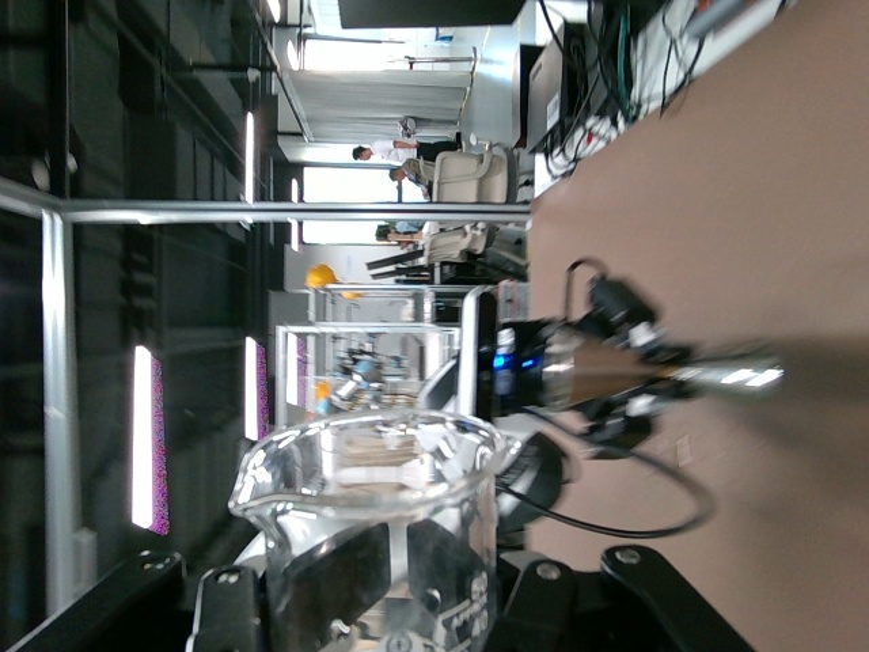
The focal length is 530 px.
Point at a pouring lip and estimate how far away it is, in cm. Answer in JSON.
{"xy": [402, 501], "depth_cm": 10.3}
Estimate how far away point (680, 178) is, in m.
0.653
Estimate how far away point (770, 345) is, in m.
0.501
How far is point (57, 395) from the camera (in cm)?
124.3
